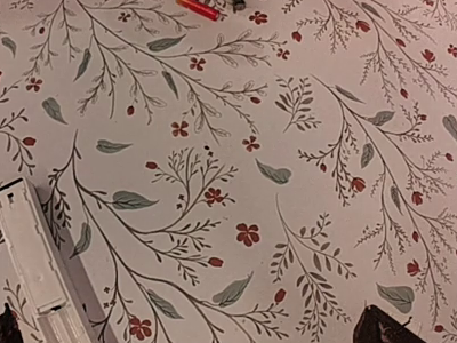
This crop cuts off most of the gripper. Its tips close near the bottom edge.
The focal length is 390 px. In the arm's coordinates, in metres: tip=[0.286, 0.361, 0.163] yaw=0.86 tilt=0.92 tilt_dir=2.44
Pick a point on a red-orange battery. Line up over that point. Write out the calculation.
Red-orange battery: at (193, 5)
Going straight down, the gripper lands at: (190, 328)
Gap right in the picture: about 0.009 m
Gap up in the picture: about 0.269 m
Picture right, in the arm's axes = (cos(yaw), sin(yaw)) = (cos(0.86), sin(0.86)) = (0.652, 0.758)
Picture up, in the arm's axes = (-sin(yaw), cos(yaw)) = (-0.758, 0.652)
Move = gap right * picture right + gap up * picture up = 0.009 * (0.652, 0.758) + 0.269 * (-0.758, 0.652) = (-0.198, 0.182) m
Goal = tip + move = (0.286, 0.361) + (-0.198, 0.182) = (0.088, 0.543) m
Distance to move = sqrt((-0.198)^2 + 0.182^2) = 0.269 m
Lined up already (within 0.02 m)? 0.269 >= 0.02, so no
